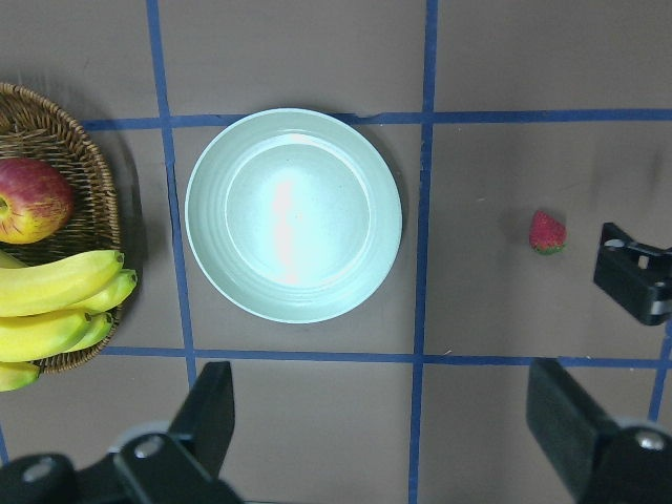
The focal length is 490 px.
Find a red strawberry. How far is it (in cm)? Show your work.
Pixel: (547, 231)
Opposite edges: (542, 253), (552, 218)
Span in pixels = sqrt((552 - 542)**2 + (253 - 218)**2) = 36 px
Physical span ~ 3.3 cm
Depth = focal length * physical span / span in pixels = 490 * 3.3 / 36 = 44.9 cm
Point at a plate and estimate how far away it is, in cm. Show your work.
Pixel: (292, 207)
Opposite edges: (186, 215), (401, 215)
Span in pixels = 401 - 186 = 215 px
Physical span ~ 19.6 cm
Depth = focal length * physical span / span in pixels = 490 * 19.6 / 215 = 44.7 cm
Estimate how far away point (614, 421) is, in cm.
11.0
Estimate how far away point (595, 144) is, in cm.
42.8
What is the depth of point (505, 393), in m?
0.502
